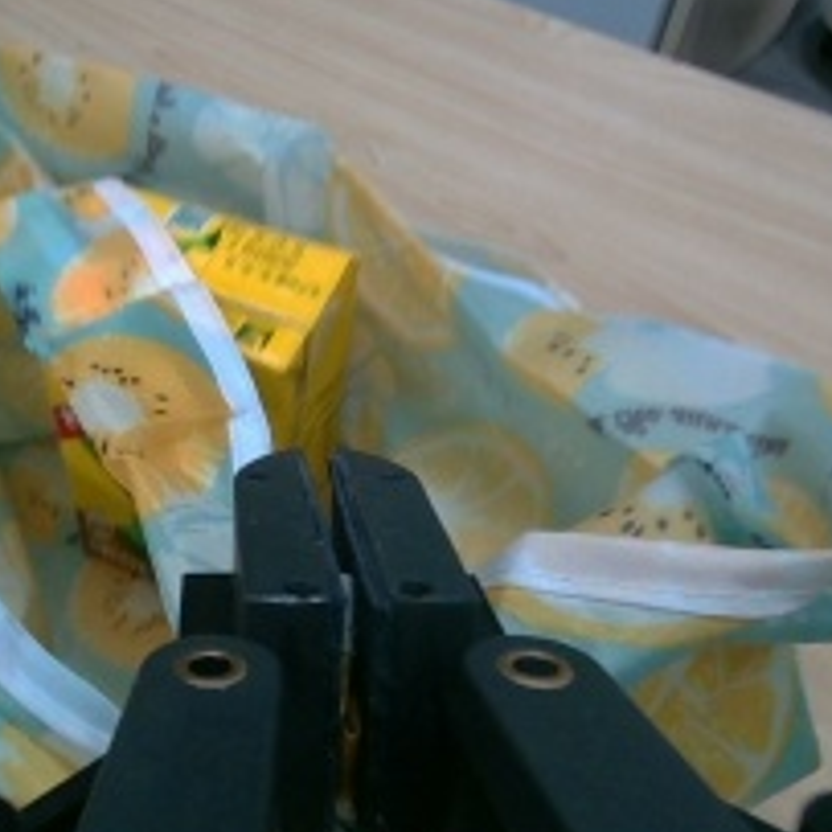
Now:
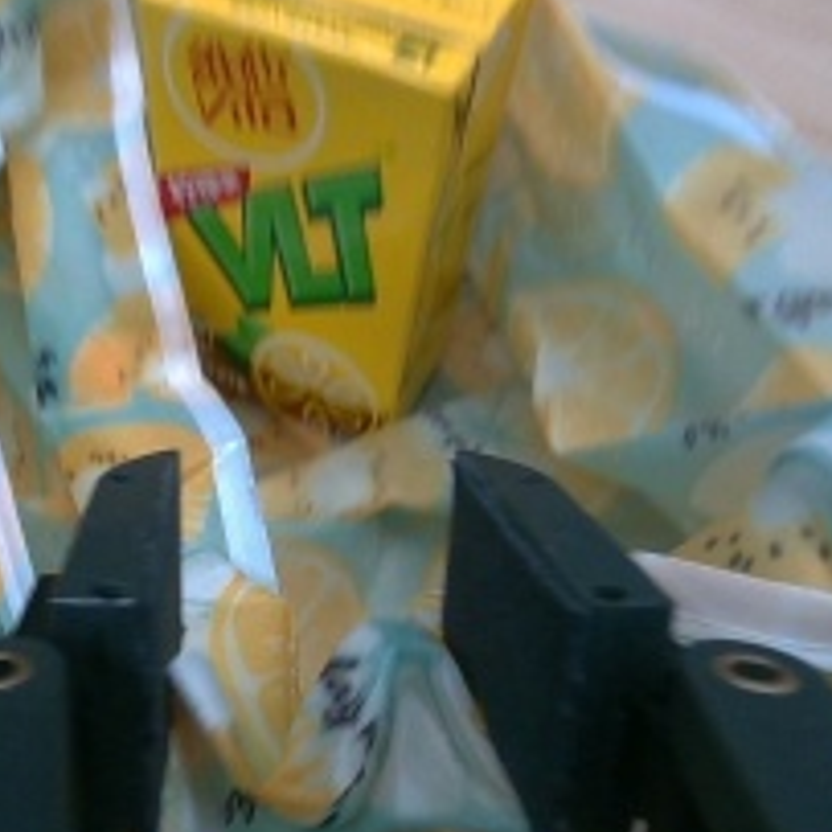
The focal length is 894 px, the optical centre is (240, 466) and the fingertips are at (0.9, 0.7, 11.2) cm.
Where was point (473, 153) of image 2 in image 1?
[320, 389]
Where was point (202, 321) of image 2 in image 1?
[101, 516]
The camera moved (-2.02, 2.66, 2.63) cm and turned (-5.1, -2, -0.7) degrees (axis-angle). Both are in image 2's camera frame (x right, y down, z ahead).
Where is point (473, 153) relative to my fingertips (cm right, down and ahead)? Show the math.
Match in image 1: (320, 389)
Lens distortion: small
Corrected for the turn = (320, 389) rotated by (5.1, 2, 0.7) degrees = (354, 309)
Disparity in y = 309 - 153 = 156 px
Pixels from centre = 309 - 466 = -157 px
Depth = (focal length × move down - pixels from centre × move ahead) / disparity = (894 × 2.66 - (-157) × 2.63) / 156 = (2378.04 - (-412.91)) / 156 = 2790.95 / 156 = 17.9 cm
Right of the camera = (x - centre x) × depth / focal length = (473 - 240) × 17.9 / 894 = 4.7 cm
Down from the camera = (y - centre y) × depth / focal length = (153 - 466) × 17.9 / 894 = -6.3 cm
Offset = (right, down, depth) - fingertips = (4.7, -6.3, 17.9) - (0.9, 0.7, 11.2) = (3.8, -7.0, 6.7) cm
If I closed now, would that point be between the fingertips? no
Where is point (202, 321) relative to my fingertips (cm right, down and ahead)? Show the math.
Match in image 1: (101, 516)
Lens distortion: small
Corrected for the turn = (101, 516) rotated by (5.1, 2, 0.7) degrees = (133, 435)
Disparity in y = 435 - 321 = 114 px
Pixels from centre = 435 - 466 = -31 px
Depth = (focal length × move down - pixels from centre × move ahead) / disparity = (894 × 2.66 - (-31) × 2.63) / 114 = (2378.04 - (-81.53)) / 114 = 2459.57 / 114 = 21.6 cm
Right of the camera = (x - centre x) × depth / focal length = (202 - 240) × 21.6 / 894 = -0.9 cm
Down from the camera = (y - centre y) × depth / focal length = (321 - 466) × 21.6 / 894 = -3.5 cm
Offset = (right, down, depth) - fingertips = (-0.9, -3.5, 21.6) - (0.9, 0.7, 11.2) = (-1.8, -4.2, 10.4) cm
If I closed now, would that point be between the fingertips? no
